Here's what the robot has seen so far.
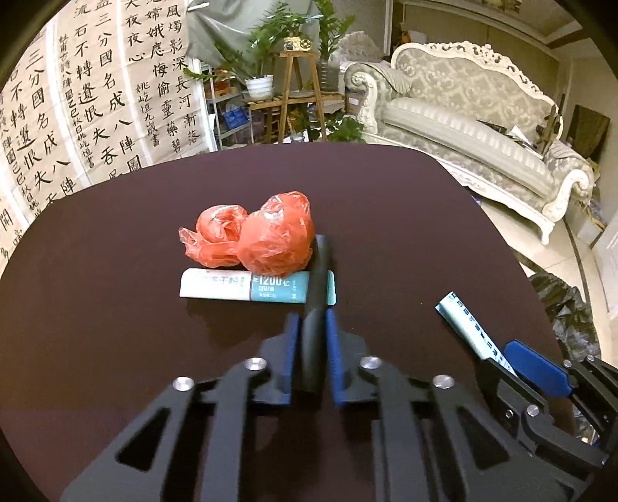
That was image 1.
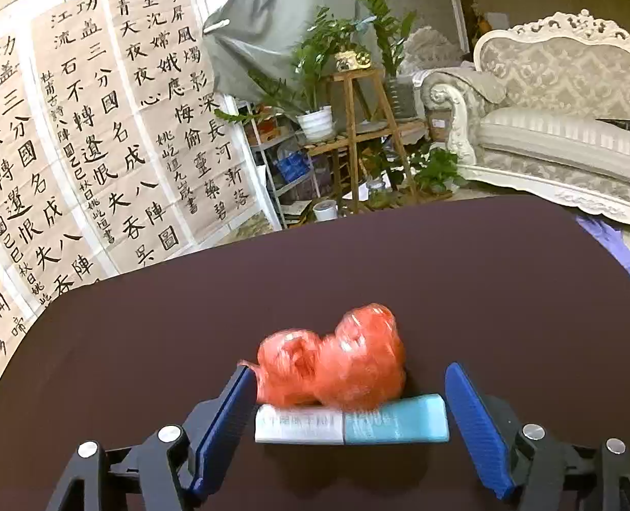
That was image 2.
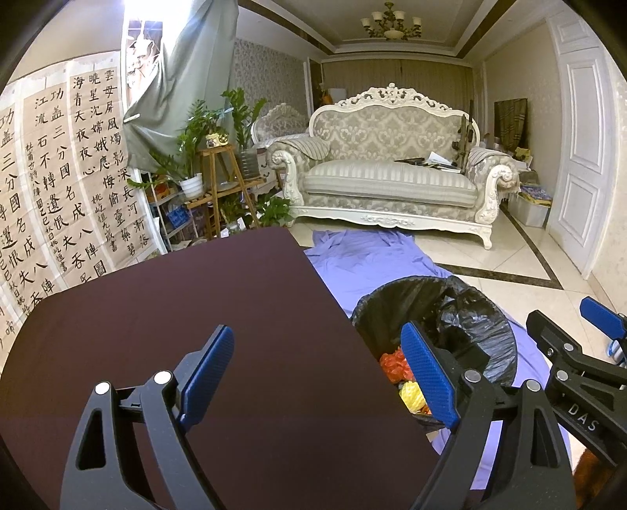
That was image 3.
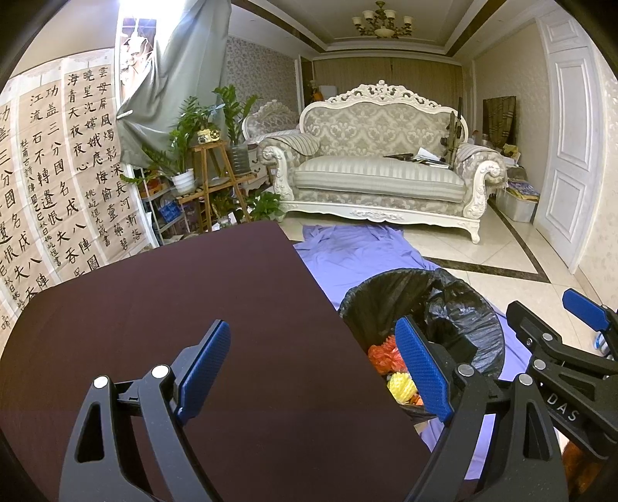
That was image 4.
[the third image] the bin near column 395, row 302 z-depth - 41.9 centimeters.
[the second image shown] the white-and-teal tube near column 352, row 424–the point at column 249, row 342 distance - 10.2 centimeters.
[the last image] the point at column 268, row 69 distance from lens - 294.4 centimeters.
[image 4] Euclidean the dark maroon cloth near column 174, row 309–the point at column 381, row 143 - 212.9 centimeters.
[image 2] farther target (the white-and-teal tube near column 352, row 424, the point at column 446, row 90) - The point at column 446, row 90.
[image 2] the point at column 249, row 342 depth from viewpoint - 21.0 centimeters.
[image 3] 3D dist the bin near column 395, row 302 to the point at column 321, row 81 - 582.6 centimeters.
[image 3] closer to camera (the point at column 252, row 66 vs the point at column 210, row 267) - The point at column 210, row 267.
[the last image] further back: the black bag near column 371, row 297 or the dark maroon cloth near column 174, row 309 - The black bag.
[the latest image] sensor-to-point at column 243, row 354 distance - 21.8 centimeters.
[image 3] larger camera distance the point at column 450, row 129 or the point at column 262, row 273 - The point at column 450, row 129.
